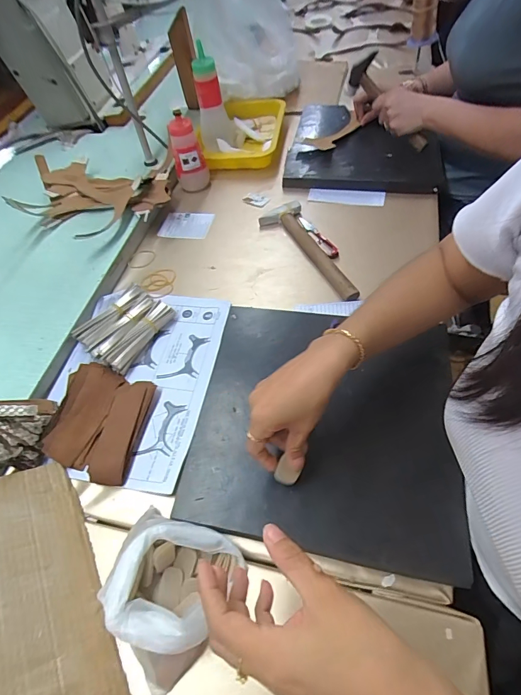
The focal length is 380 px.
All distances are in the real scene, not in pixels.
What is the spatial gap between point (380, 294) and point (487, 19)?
541mm

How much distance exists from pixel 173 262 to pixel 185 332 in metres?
0.160

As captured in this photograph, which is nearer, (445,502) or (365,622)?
(365,622)

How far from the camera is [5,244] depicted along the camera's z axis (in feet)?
2.284

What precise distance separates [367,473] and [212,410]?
7.80 inches

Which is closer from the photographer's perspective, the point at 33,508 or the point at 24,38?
the point at 33,508

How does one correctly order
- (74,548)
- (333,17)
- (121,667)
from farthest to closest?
(333,17)
(74,548)
(121,667)

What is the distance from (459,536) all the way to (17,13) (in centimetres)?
114.2

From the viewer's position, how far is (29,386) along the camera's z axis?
1.693 feet

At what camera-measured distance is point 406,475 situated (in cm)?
41.3

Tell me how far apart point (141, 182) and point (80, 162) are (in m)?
0.165

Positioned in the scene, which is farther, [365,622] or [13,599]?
[13,599]

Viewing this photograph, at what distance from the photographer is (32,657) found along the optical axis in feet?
1.110

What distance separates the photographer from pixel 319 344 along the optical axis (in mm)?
378

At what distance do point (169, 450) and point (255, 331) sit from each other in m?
0.198

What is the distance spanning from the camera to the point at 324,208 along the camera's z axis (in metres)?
0.710

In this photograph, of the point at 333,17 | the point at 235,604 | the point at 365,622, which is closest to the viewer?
the point at 365,622

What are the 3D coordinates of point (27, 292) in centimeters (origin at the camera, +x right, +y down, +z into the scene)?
(-38.5, -9.1, 62.6)

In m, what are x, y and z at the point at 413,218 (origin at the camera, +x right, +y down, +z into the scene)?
(0.274, -0.232, 0.682)

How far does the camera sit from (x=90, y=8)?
646mm

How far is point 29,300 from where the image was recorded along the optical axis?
0.615 metres

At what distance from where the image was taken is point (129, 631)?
328mm

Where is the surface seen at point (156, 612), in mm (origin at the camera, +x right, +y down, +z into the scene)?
(-93, 237, 339)
